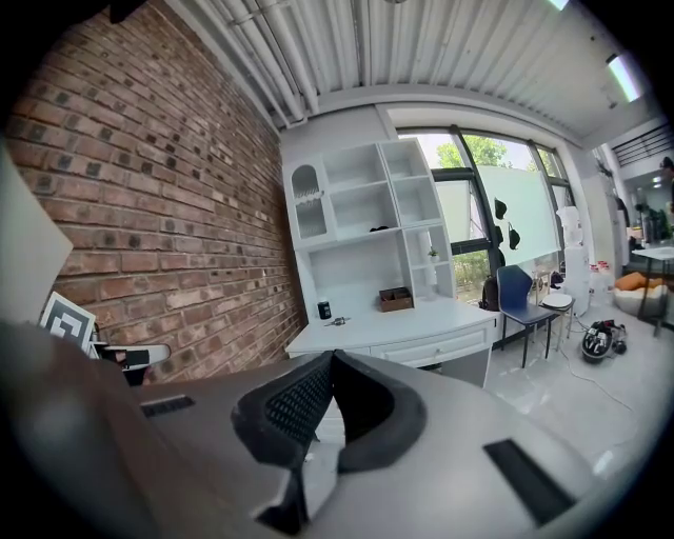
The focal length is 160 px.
Input: So how far away from us is pixel (310, 283) in this picture in centimetres? A rough figure will do. Return JSON.
Output: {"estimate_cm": 116}
Input: Find which of pixel (470, 317) and pixel (301, 321) lies farther from the camera. Return JSON.
Output: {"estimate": "pixel (301, 321)"}
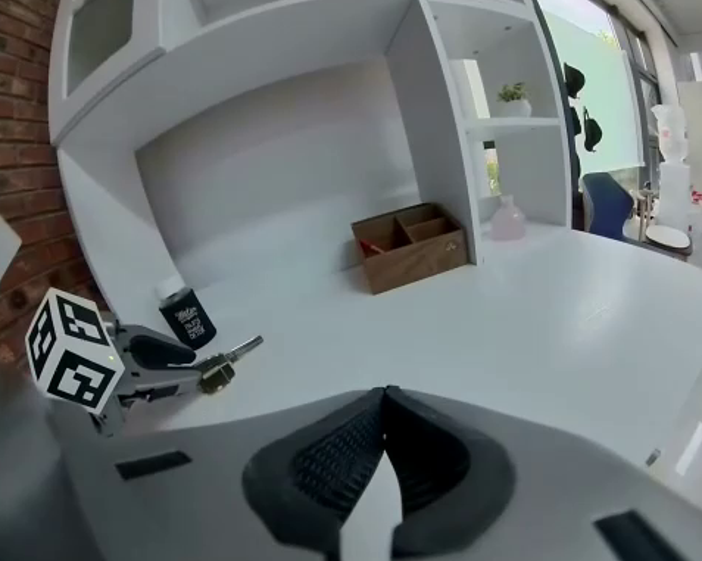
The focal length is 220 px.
Input: So how far away from us is pixel (242, 261) in this picture in centimetres? A rough figure will do. Return JSON.
Output: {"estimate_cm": 65}
Input: Find which of pixel (511, 287) and pixel (374, 140) lies farther from the camera. Return JSON.
Output: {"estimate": "pixel (374, 140)"}
